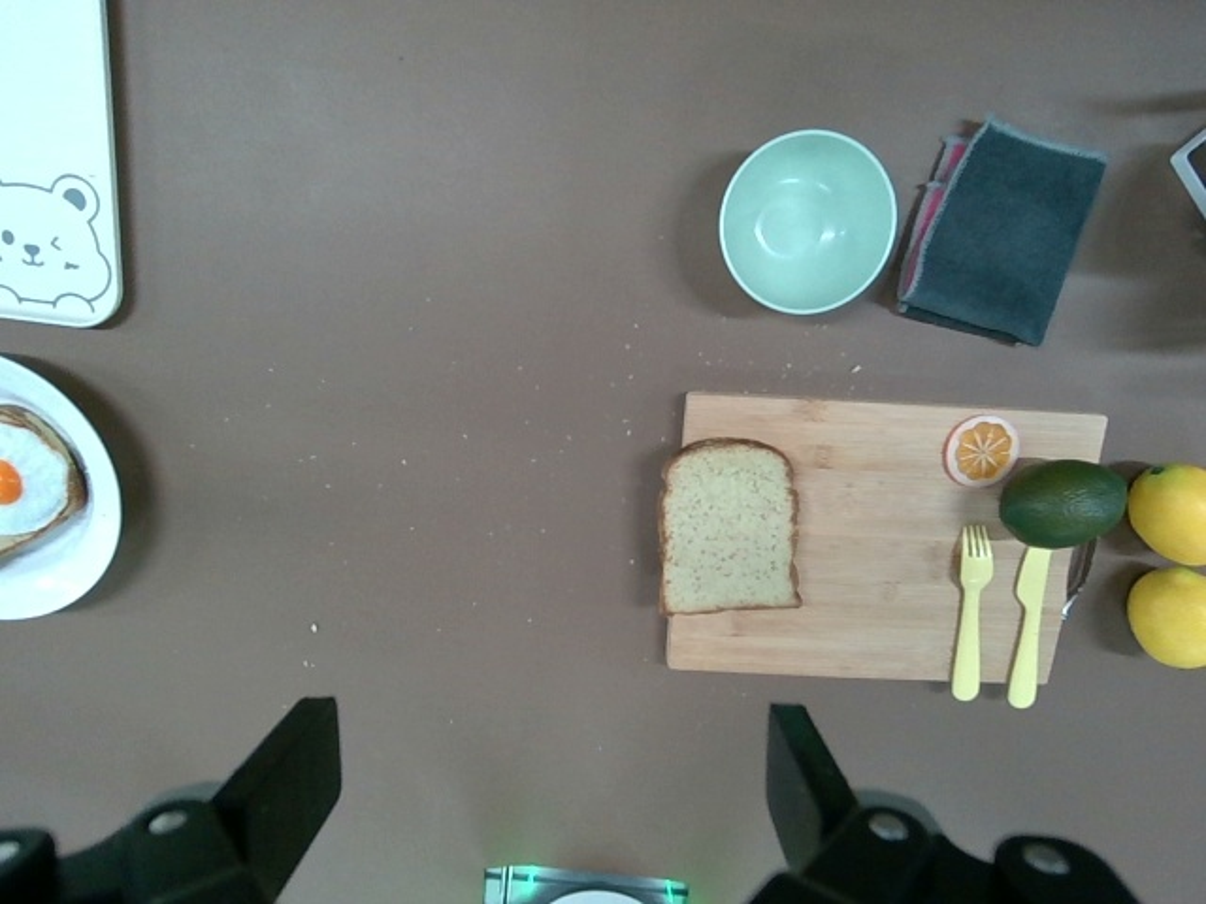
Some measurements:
Hey, how wide's the blue bowl? Measure in inches. Just the number.
=> 5
What's the grasp width for the slice seen at (730, 507)? Measure in inches. Just the number.
=> 4
Given the white plate seen at (57, 569) and the blue bowl, return the one closer to the camera.
=> blue bowl
